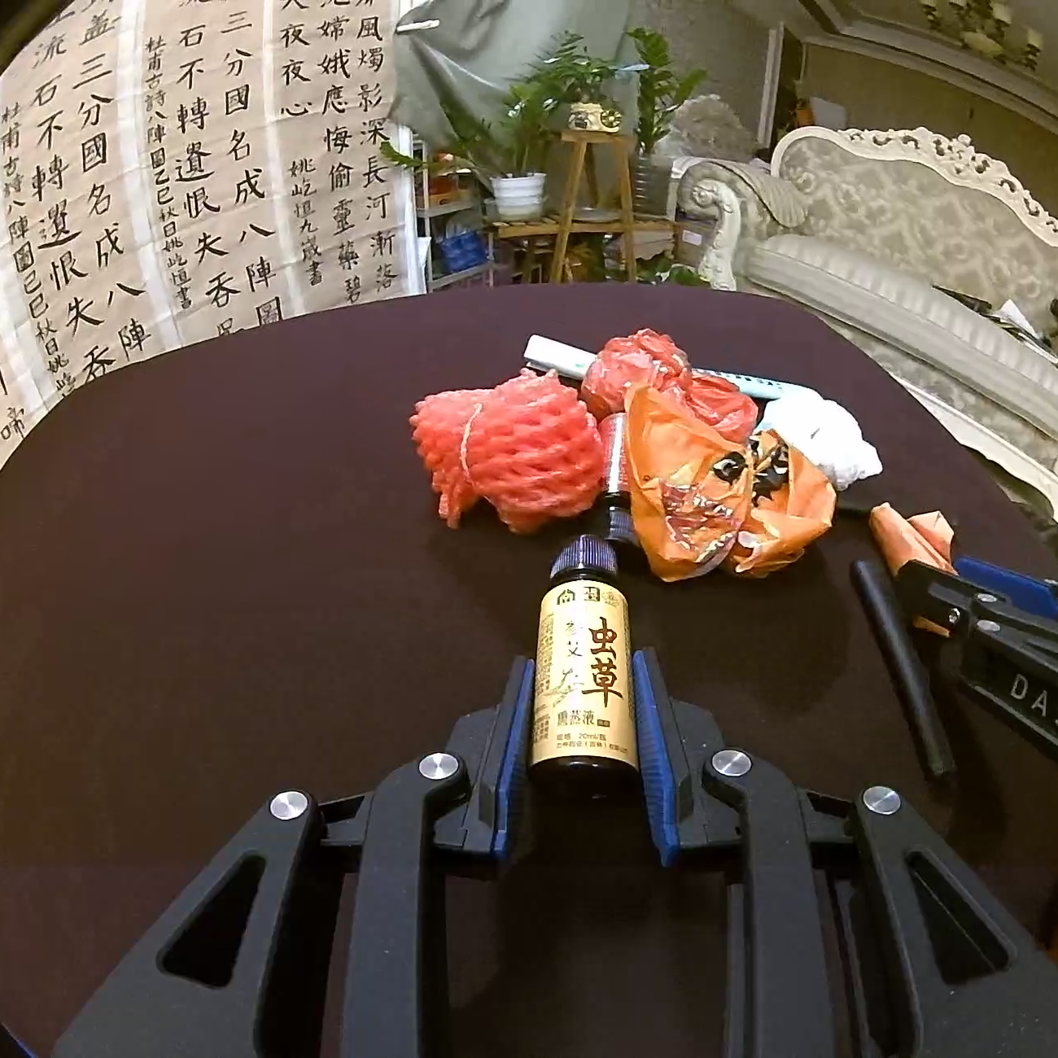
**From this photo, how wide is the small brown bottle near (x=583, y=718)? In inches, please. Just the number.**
0.8

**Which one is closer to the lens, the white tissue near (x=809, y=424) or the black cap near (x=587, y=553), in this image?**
black cap

